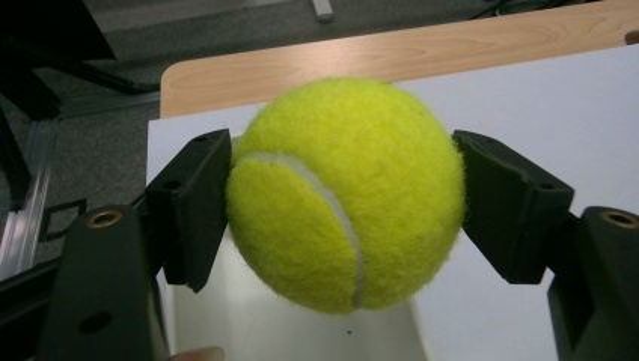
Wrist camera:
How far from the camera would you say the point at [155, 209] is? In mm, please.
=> 75 millimetres from the camera.
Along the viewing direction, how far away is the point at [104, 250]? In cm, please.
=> Looks like 6.4 centimetres.
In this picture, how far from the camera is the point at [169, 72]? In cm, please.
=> It's about 35.8 centimetres away.
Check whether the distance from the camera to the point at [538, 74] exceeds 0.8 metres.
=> no
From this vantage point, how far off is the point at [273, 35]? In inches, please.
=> 55.9 inches from the camera.
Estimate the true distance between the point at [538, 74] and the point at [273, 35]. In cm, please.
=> It comes to 128.5 centimetres.
